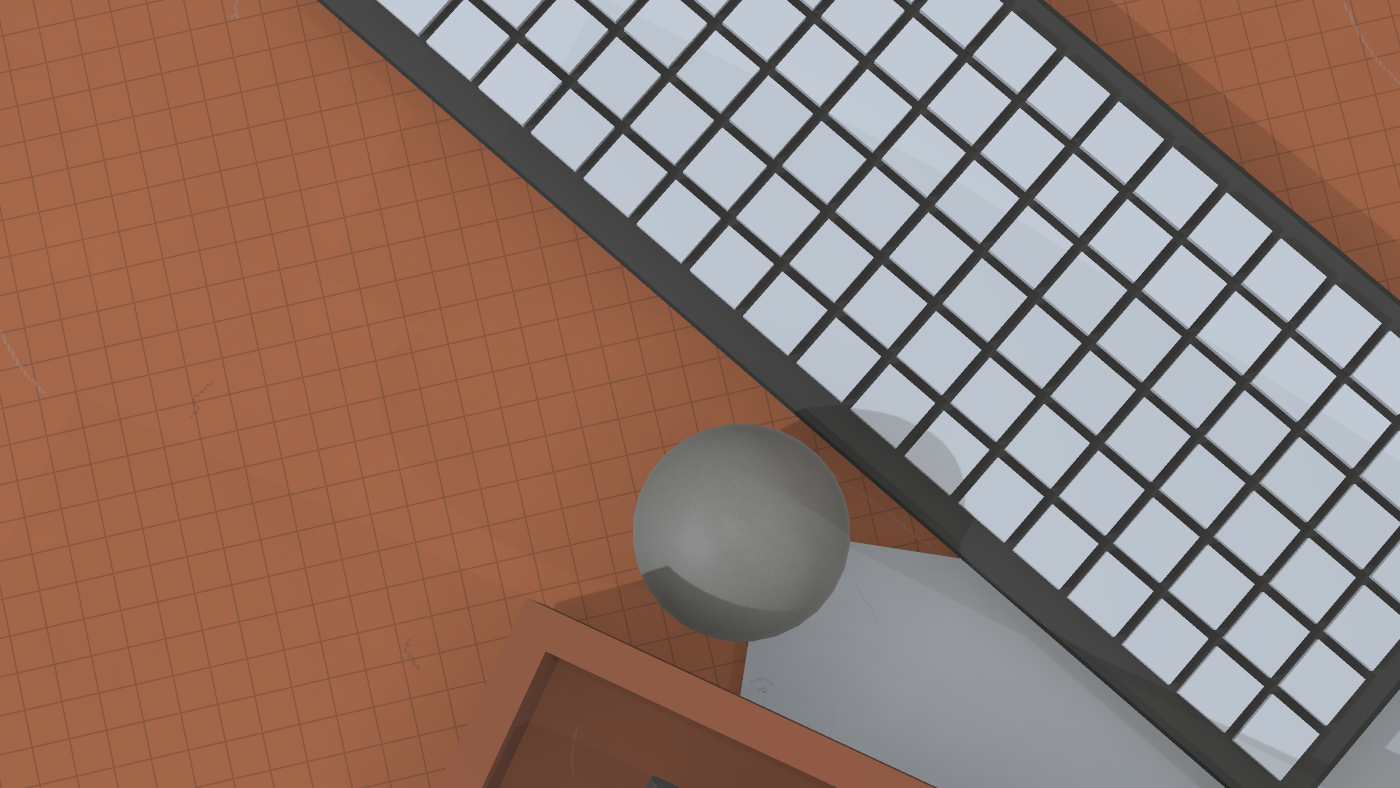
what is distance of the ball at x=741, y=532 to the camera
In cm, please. 61.1 cm
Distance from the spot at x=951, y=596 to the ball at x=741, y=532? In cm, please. 8.3 cm
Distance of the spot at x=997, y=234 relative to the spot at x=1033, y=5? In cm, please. 6.4 cm
